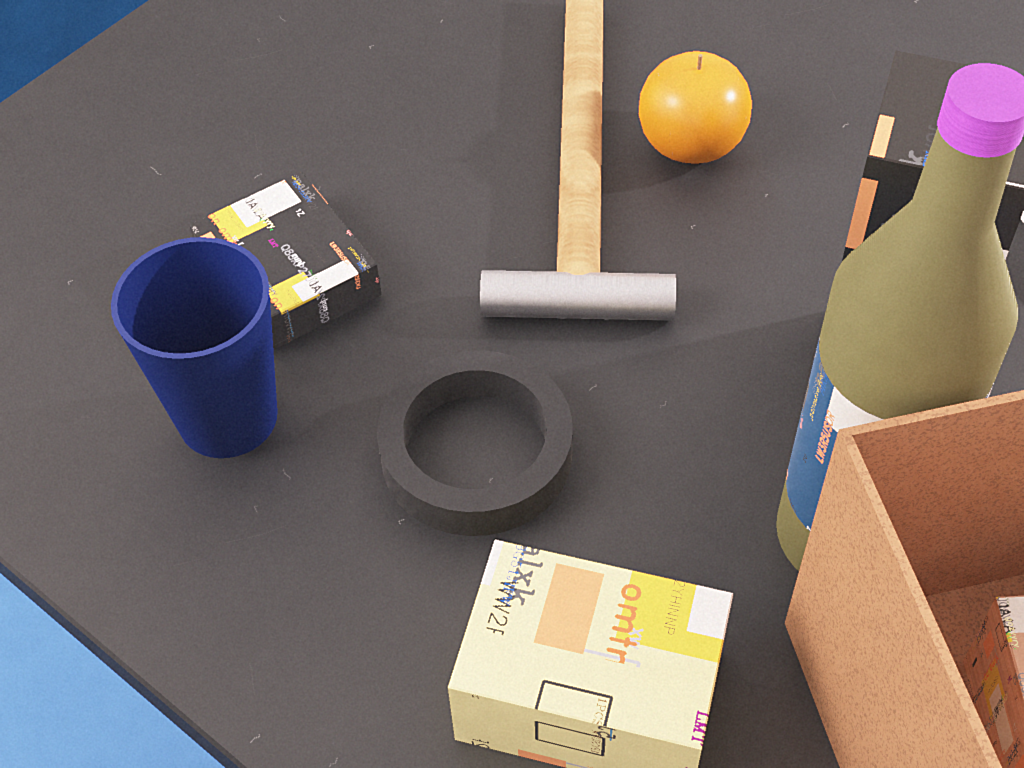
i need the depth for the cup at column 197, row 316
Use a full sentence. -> As far as I can tell, the cup at column 197, row 316 is 31 inches from the camera.
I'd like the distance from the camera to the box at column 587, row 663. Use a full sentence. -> Measured from the camera, the box at column 587, row 663 is 26 inches away.
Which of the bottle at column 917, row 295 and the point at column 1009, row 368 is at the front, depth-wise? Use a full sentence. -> Looking at the bottle at column 917, row 295 and the point at column 1009, row 368, what sits nearer the lens is the bottle at column 917, row 295.
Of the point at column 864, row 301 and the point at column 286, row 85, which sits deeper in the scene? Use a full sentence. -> When the point at column 864, row 301 and the point at column 286, row 85 are compared by camera distance, the farther is the point at column 286, row 85.
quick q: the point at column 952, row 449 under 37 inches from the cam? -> yes
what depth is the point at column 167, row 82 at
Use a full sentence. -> Measured from the camera, the point at column 167, row 82 is 38 inches away.
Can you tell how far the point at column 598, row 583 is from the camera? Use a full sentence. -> The depth of the point at column 598, row 583 is 27 inches.
